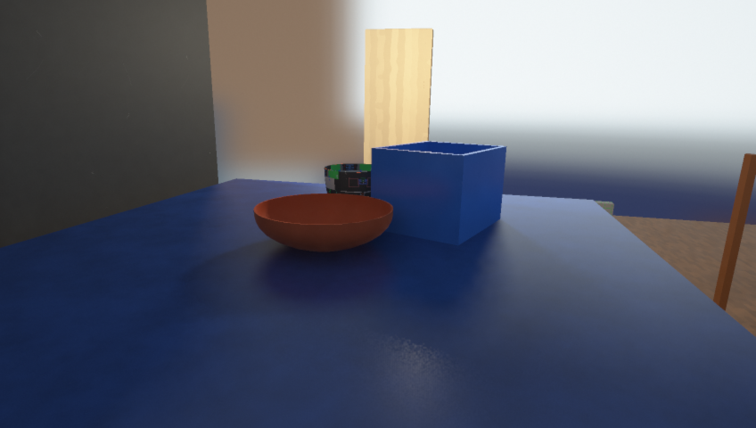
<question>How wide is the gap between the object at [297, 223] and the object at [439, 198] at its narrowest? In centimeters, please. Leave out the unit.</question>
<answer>1</answer>
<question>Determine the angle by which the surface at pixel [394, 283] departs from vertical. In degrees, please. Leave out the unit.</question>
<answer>90</answer>
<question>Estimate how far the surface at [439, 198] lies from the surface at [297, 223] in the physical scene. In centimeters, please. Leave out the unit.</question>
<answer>24</answer>
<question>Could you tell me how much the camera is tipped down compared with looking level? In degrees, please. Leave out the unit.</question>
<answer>14</answer>
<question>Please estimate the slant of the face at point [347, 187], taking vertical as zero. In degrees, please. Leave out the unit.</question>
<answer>6</answer>
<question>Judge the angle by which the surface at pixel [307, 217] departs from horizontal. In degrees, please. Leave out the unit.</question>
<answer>38</answer>
